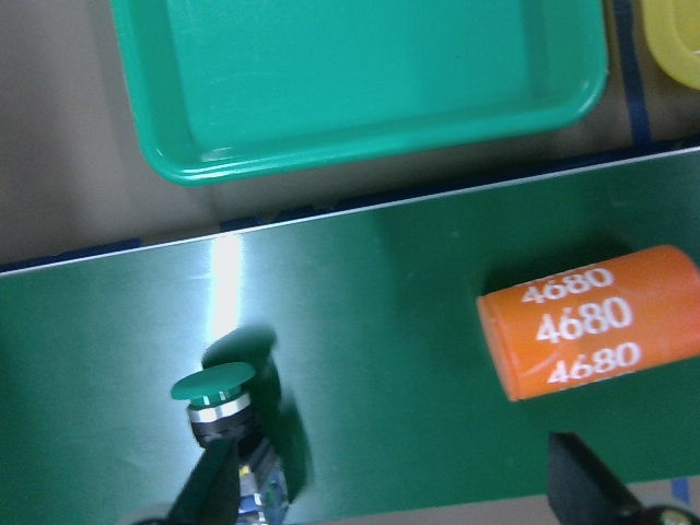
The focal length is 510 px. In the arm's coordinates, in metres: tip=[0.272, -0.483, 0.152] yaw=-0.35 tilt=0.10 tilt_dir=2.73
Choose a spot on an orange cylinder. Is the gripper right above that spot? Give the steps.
Orange cylinder: pixel (618, 316)
Going straight down, the gripper lands at: (395, 370)
Error right in the picture: about 0.082 m
Error up in the picture: about 0.036 m
Picture right, in the arm's axes = (cos(yaw), sin(yaw)) = (cos(-0.35), sin(-0.35)) = (0.939, -0.343)
Picture up, in the arm's axes = (-sin(yaw), cos(yaw)) = (0.343, 0.939)
Move = error right * picture right + error up * picture up = 0.082 * (0.939, -0.343) + 0.036 * (0.343, 0.939) = (0.089, 0.006) m
Goal = tip + move = (0.272, -0.483) + (0.089, 0.006) = (0.361, -0.477) m
Length of the move = sqrt(0.089^2 + 0.006^2) = 0.089 m
Lined up (within 0.02 m)? 0.089 >= 0.02, so no
